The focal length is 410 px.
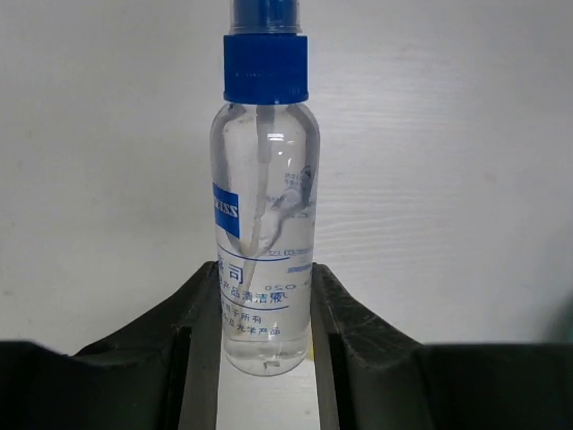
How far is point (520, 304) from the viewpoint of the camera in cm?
28.4

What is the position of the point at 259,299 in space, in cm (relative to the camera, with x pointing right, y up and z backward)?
(-0.9, -2.7, -12.8)

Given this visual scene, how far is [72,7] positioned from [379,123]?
0.198 meters

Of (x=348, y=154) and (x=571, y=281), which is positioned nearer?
(x=348, y=154)

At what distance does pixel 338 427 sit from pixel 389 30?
0.252 m

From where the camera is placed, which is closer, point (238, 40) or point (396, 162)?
point (238, 40)

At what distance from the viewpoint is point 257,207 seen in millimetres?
116

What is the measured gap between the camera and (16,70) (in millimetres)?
235

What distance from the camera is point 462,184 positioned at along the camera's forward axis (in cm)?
27.5

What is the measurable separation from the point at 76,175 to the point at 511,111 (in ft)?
0.940

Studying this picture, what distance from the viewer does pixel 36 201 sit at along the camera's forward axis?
0.784 feet

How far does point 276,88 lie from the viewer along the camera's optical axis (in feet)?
0.351

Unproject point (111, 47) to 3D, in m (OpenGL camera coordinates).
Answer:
(-0.104, 0.100, -0.242)

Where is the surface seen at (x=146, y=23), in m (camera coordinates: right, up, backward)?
(-0.084, 0.115, -0.244)

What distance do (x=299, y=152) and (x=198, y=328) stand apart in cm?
5.4

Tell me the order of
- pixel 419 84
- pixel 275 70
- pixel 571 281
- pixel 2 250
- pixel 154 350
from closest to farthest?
pixel 154 350
pixel 275 70
pixel 2 250
pixel 419 84
pixel 571 281

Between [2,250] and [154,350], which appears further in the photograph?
[2,250]

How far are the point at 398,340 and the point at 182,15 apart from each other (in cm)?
23.8

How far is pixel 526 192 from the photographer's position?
0.925ft

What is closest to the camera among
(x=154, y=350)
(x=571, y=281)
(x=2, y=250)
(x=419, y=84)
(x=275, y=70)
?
(x=154, y=350)

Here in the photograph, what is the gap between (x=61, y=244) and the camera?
0.793 feet

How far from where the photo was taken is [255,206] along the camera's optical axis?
0.381 feet

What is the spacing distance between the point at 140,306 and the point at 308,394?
0.123 metres
